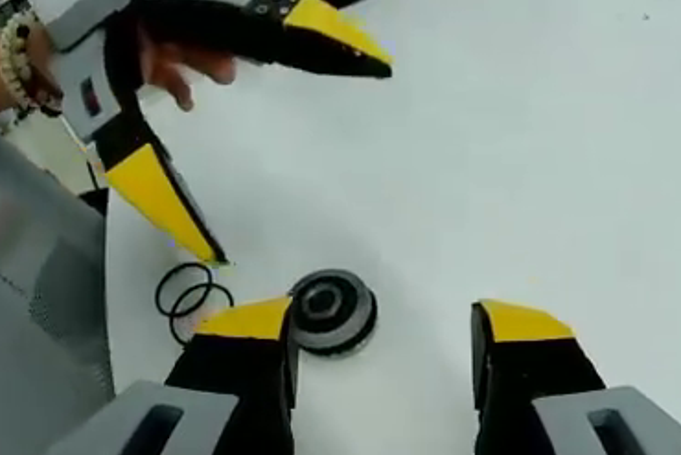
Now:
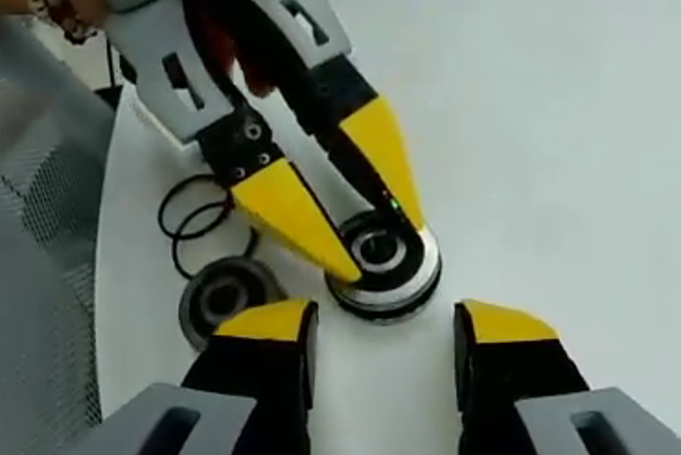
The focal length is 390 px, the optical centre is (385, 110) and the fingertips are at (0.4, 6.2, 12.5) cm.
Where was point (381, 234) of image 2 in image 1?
[324, 289]
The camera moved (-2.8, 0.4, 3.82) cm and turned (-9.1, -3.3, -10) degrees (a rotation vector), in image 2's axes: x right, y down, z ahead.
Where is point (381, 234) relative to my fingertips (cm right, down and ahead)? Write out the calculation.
In image 1: (324, 289)
Lens distortion: too large to triangulate
Depth by eye ≈ 13.5 cm
Right of the camera ≈ -0.1 cm
Down from the camera ≈ 4.5 cm
Offset = (right, down, depth) - fingertips = (-0.1, 4.5, 13.5) - (0.4, 6.2, 12.5) = (-0.5, -1.7, 1.0) cm
Between the fingers? maybe
